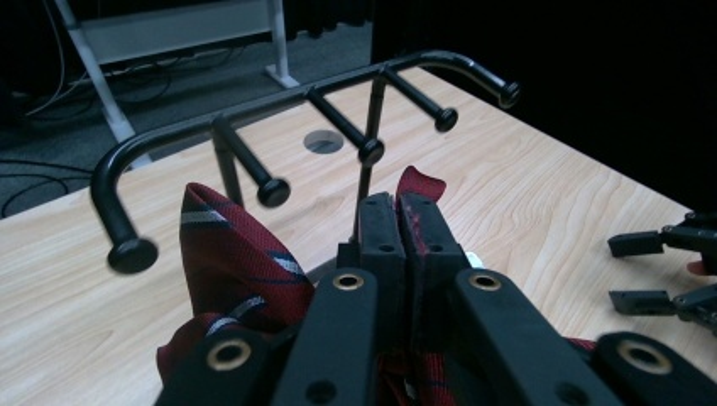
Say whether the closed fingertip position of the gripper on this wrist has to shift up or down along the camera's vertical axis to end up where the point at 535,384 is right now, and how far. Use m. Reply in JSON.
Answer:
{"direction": "down", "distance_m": 0.016}

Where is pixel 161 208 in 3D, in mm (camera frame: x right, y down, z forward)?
(-195, 5, 361)

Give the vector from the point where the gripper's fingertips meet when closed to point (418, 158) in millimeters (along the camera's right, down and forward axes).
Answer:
(62, -62, 329)

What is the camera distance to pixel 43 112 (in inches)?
59.85

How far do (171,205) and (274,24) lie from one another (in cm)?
142.6

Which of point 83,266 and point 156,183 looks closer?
point 83,266

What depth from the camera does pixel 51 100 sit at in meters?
1.551

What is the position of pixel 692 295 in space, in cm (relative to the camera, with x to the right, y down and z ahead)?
(24.9, 6.8, 27.2)

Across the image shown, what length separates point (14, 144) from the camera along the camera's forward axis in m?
1.378

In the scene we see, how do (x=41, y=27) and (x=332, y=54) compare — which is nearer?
(x=41, y=27)

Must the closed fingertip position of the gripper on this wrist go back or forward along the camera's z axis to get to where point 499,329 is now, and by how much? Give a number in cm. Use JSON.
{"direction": "back", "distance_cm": 5.5}

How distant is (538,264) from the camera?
0.345m

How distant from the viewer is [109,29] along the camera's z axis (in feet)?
4.166

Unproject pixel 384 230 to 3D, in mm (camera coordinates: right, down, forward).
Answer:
(6, 7, 90)

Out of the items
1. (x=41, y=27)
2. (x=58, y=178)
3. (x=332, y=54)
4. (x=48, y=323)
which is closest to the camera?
(x=48, y=323)

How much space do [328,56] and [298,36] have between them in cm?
29.7

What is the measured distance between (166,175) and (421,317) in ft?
1.268

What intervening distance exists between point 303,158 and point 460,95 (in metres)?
0.272

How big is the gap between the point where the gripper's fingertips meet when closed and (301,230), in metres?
0.249

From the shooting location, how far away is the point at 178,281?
308mm

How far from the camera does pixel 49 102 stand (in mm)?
1543

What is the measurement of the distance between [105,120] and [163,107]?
0.744 ft

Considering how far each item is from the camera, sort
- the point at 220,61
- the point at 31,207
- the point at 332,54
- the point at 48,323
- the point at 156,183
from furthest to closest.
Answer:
the point at 332,54
the point at 220,61
the point at 31,207
the point at 156,183
the point at 48,323

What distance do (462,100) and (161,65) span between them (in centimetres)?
179.8

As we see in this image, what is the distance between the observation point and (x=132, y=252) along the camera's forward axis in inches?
4.15

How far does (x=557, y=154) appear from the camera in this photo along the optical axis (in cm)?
46.6
